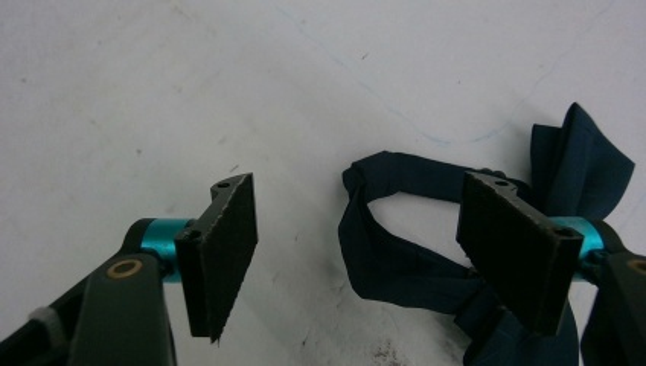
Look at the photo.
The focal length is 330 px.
Of the surface at [357, 284] and the surface at [590, 165], the more remote from the camera is the surface at [590, 165].
A straight line from the surface at [357, 284] to the surface at [211, 151] would be 9.0 centimetres long.
The camera is separated from the surface at [211, 151] by 15.5 centimetres.
Measured in 3D, the distance from the surface at [198, 176] to the surface at [20, 99] is 9.4 centimetres.
The surface at [119, 113] appears at a camera distance of 15.7 centimetres.
